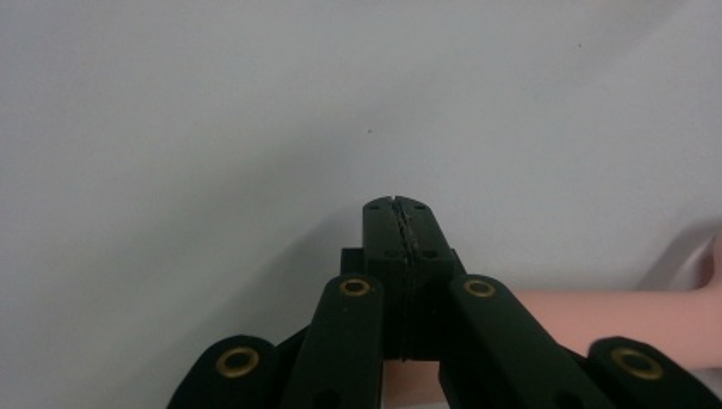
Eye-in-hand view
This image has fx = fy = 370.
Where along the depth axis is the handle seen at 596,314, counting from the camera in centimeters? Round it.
10 cm.
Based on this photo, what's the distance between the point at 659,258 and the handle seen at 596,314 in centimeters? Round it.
6 cm.
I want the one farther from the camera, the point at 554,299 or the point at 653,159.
The point at 653,159.
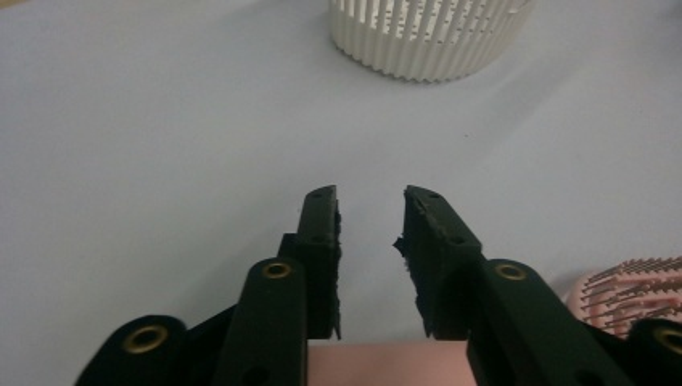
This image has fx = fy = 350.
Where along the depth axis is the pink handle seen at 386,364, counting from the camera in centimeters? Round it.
14 cm.
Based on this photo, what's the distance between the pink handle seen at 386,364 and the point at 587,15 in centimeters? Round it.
32 cm.
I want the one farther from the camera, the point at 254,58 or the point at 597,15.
The point at 597,15.
